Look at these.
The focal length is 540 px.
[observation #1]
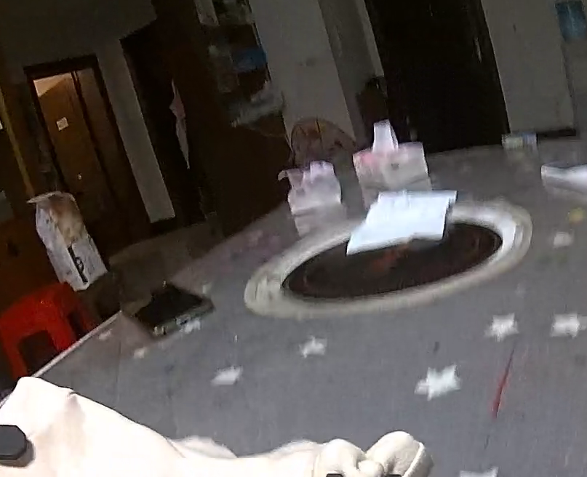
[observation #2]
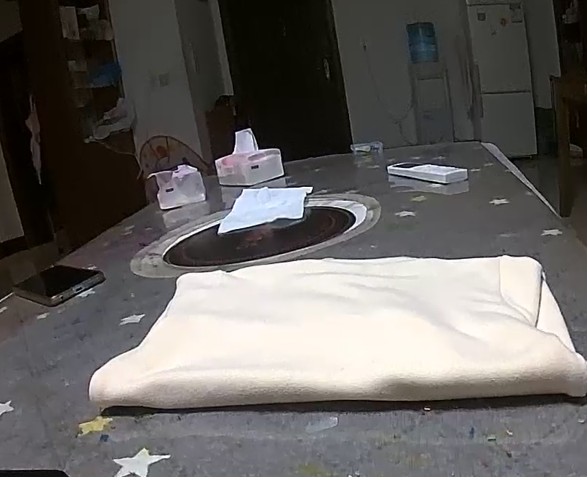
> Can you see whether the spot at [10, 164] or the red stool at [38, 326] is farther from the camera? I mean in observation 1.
The spot at [10, 164].
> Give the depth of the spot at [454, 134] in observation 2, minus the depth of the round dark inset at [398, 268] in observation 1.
4.35 meters.
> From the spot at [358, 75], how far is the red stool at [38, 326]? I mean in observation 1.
3.60 meters.
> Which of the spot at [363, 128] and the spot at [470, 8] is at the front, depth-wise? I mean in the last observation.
The spot at [470, 8].
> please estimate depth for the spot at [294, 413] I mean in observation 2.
0.27 meters.
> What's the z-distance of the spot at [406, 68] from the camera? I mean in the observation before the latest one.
4.91 meters.
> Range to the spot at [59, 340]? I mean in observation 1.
1.96 meters.
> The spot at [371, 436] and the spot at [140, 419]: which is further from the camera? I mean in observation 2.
The spot at [140, 419].
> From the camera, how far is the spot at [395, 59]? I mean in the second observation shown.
4.86 meters.
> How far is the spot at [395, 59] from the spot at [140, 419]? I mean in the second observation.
5.01 meters.
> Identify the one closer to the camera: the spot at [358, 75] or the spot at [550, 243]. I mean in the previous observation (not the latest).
The spot at [550, 243].
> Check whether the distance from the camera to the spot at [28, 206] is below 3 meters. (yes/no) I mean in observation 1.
Yes.
